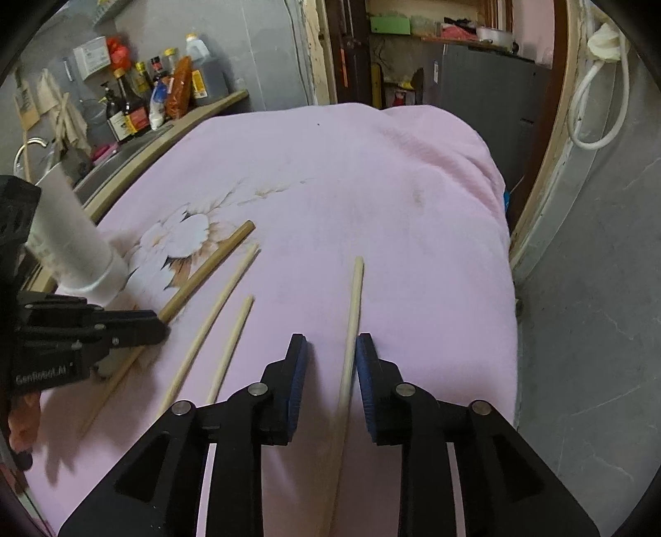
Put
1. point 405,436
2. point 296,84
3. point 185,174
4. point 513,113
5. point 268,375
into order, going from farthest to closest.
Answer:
point 513,113
point 296,84
point 185,174
point 268,375
point 405,436

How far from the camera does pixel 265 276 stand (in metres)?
0.161

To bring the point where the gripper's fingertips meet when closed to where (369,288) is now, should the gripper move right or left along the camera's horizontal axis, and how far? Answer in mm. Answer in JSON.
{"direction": "right", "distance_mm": 23}

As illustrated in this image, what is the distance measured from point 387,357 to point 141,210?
0.315 m

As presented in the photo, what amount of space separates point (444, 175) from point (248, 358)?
0.206m

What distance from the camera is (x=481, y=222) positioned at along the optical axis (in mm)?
162

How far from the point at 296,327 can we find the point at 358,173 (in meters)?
0.147

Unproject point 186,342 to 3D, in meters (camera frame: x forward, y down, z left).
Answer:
(0.141, 0.043, 0.091)

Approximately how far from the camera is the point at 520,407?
0.618 meters

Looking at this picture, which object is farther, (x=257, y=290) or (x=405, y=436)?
(x=257, y=290)

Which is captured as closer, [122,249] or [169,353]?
[169,353]

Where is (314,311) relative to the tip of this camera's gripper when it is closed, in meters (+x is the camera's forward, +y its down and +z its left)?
(0.012, -0.017, 0.009)

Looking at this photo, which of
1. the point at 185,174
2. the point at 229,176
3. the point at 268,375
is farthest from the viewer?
the point at 185,174

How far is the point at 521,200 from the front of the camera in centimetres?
71.3

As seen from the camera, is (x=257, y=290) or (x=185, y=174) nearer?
(x=257, y=290)

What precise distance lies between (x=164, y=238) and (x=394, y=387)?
223 millimetres

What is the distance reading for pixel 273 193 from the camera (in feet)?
0.700

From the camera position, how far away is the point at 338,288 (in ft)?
0.484

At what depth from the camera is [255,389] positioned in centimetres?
7.6

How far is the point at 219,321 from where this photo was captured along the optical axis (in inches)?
5.75

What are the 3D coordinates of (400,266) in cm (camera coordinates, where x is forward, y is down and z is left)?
(14.9, -0.6, -4.4)

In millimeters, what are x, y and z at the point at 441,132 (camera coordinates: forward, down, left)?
(224, -156, -123)

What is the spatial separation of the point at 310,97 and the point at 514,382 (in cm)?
75.5

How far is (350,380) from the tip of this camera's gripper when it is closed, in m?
0.022

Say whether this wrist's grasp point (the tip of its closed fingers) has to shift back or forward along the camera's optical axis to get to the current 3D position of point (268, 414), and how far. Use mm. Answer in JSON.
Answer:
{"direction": "back", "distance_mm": 62}

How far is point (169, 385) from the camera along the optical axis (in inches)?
4.90
